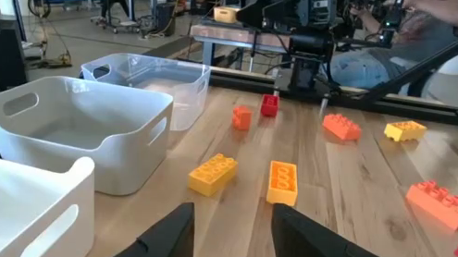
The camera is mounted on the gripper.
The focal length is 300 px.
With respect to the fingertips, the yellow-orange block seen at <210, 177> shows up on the left side of the frame.
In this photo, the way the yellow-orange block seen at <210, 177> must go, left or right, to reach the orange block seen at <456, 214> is right.
